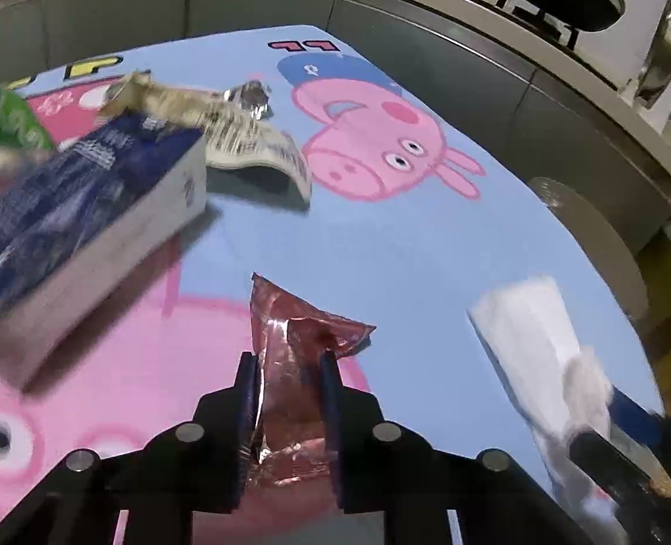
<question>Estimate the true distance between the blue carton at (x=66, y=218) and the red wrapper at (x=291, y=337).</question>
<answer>0.086m.</answer>
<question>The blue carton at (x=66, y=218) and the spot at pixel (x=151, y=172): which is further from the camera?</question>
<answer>The spot at pixel (x=151, y=172).</answer>
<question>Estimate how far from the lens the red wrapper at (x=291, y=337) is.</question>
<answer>0.124m.</answer>
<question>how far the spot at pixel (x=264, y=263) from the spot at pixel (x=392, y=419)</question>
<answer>0.090m.</answer>
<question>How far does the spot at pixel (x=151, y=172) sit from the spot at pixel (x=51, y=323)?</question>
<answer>0.065m.</answer>
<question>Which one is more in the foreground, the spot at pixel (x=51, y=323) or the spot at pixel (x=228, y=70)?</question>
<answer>The spot at pixel (x=51, y=323).</answer>
